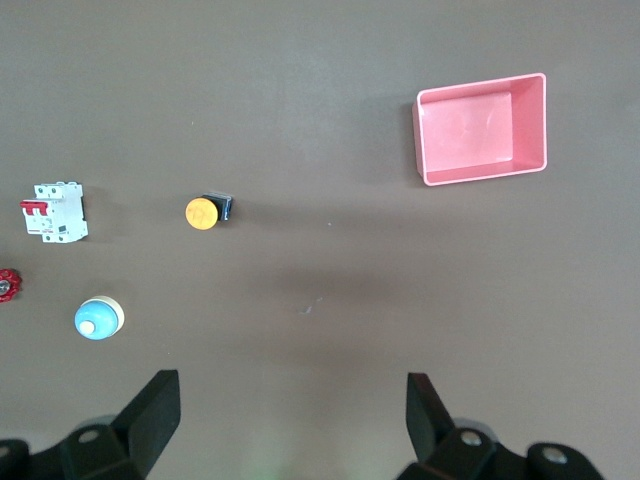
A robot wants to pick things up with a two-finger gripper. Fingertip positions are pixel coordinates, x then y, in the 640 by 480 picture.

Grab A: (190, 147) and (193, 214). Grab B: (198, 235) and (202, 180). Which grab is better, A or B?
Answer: B

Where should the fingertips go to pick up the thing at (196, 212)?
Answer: [[197, 189], [220, 230]]

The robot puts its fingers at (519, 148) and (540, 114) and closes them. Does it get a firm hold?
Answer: No

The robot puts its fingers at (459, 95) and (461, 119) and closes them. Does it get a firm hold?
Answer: No

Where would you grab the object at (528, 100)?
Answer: [[470, 76], [472, 100]]

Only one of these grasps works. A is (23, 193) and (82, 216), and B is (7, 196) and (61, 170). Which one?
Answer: A

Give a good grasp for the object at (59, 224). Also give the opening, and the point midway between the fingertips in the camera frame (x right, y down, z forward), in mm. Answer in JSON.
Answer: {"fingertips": [[46, 180], [54, 245]], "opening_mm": 89, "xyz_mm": [-365, -37, 514]}

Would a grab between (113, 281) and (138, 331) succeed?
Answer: No

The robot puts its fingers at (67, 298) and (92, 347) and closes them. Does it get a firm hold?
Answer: No

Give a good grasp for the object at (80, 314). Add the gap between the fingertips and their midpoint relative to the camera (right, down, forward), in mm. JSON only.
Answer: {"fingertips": [[84, 294], [121, 335]], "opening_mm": 82, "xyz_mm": [-333, 112, 582]}

